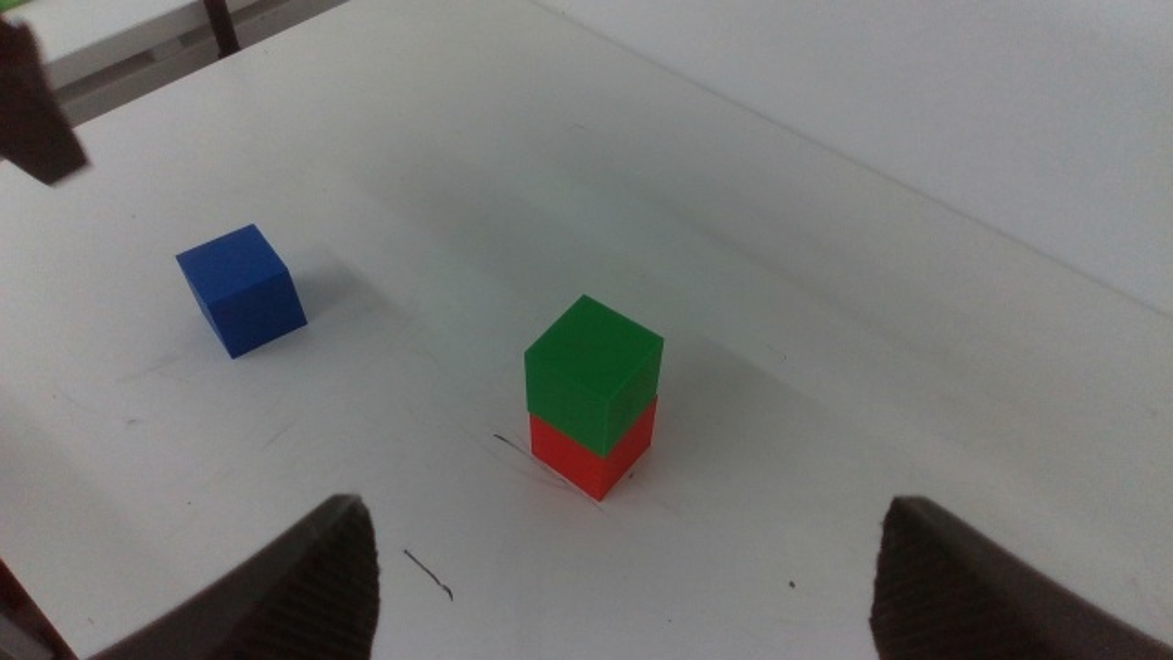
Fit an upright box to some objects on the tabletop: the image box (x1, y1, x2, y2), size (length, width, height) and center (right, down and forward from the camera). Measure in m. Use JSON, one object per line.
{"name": "blue cube", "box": [176, 226, 306, 359], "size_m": [0.053, 0.047, 0.055], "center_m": [-0.209, -0.019, 0.506]}

